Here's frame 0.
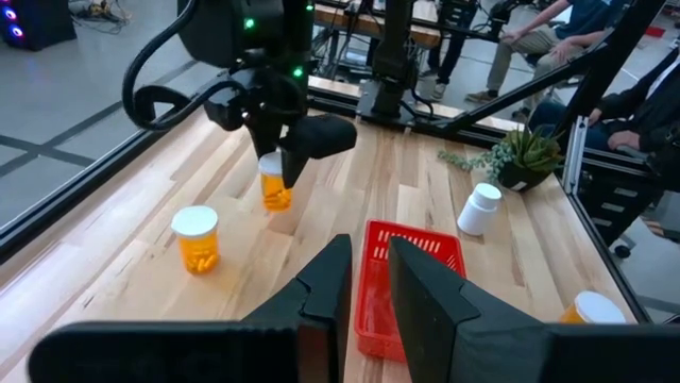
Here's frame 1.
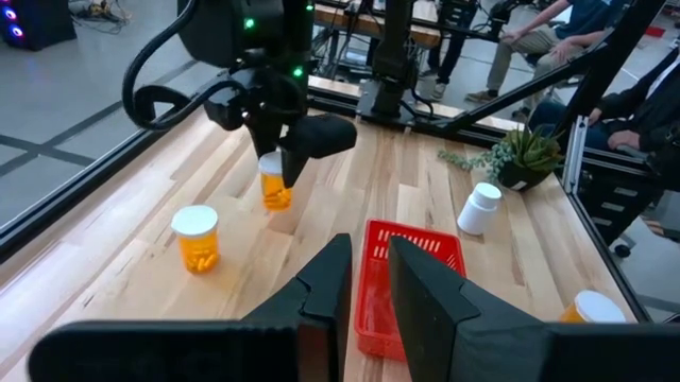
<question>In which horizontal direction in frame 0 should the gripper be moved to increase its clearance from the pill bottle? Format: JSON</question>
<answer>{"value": "right"}</answer>
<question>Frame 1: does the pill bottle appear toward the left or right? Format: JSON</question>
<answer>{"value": "left"}</answer>
